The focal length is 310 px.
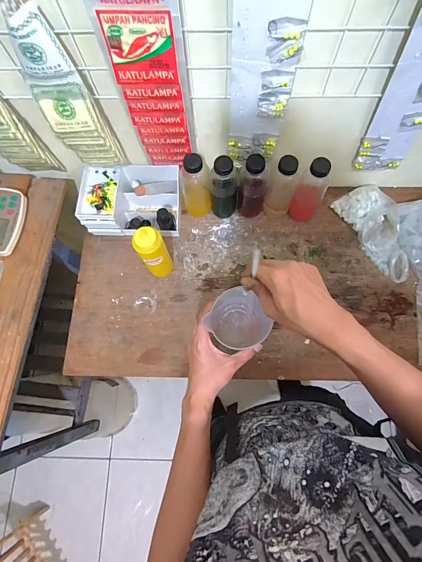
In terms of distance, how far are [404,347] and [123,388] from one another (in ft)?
3.714

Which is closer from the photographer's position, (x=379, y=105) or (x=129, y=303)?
(x=379, y=105)

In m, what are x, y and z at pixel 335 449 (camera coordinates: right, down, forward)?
(0.129, 0.174, 0.317)

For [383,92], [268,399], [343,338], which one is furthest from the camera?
[268,399]

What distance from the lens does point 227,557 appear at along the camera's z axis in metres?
0.254

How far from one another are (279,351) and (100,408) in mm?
793

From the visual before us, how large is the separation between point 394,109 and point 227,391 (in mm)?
1123

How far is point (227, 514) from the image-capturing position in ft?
0.985

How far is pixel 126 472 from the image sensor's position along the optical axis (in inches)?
52.47

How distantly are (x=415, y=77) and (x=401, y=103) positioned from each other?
0.190 ft

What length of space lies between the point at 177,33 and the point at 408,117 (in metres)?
0.442

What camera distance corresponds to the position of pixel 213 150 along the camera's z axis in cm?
71.7

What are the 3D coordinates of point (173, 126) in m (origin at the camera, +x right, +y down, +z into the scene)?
(-0.071, -0.298, 0.598)

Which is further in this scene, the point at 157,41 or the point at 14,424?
the point at 14,424

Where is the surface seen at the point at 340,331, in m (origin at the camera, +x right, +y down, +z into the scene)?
(0.156, 0.060, 0.368)

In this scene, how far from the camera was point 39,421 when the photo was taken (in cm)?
136.4

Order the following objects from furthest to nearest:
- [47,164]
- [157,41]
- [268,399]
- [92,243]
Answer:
[268,399], [92,243], [47,164], [157,41]

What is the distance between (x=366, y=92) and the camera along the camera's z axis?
556mm

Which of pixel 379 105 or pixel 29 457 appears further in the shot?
pixel 29 457

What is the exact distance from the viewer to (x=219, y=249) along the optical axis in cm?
79.2

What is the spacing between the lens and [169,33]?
430 mm

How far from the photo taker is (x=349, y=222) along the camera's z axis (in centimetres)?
78.5

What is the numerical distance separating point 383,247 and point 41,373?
4.732 feet
